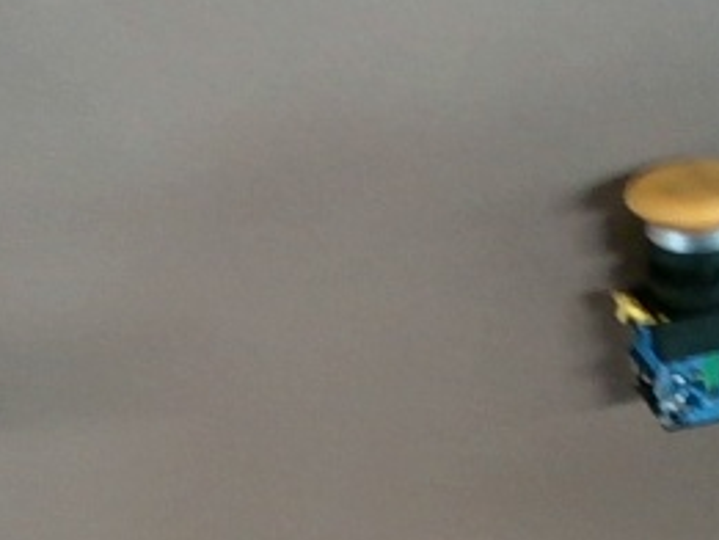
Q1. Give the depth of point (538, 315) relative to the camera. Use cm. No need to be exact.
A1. 35 cm.

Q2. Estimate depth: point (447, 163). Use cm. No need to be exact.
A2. 33 cm.

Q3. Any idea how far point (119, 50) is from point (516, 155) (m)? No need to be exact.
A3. 0.12 m.

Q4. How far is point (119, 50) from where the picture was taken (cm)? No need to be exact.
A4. 30 cm.

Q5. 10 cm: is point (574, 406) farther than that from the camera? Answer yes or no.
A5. Yes.

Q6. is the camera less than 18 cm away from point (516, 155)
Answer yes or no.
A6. No.

